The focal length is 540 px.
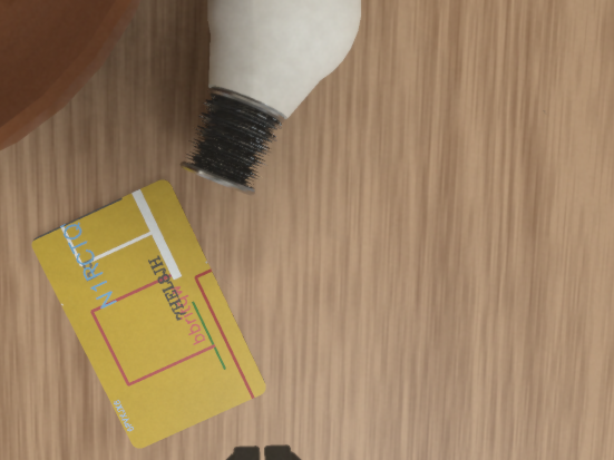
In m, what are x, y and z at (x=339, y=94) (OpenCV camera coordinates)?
(0.011, -0.047, 0.190)

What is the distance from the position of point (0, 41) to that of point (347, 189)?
0.417ft

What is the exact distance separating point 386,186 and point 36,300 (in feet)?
0.43

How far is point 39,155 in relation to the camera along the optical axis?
179 mm

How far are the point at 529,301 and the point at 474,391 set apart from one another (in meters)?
0.04

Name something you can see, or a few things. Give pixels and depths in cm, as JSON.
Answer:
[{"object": "card", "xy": [149, 314], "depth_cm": 18.9}, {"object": "bulb", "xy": [269, 56], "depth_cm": 14.7}]

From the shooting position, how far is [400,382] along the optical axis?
0.666 feet

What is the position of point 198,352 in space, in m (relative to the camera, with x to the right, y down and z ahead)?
(-0.039, 0.044, 0.192)

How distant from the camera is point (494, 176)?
0.20 meters

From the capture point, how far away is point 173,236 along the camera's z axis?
0.613ft

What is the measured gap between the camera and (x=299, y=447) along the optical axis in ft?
0.66

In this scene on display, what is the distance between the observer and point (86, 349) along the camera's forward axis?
187 millimetres

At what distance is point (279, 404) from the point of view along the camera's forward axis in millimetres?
198

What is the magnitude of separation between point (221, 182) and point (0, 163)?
0.283 ft

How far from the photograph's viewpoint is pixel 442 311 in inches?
7.96
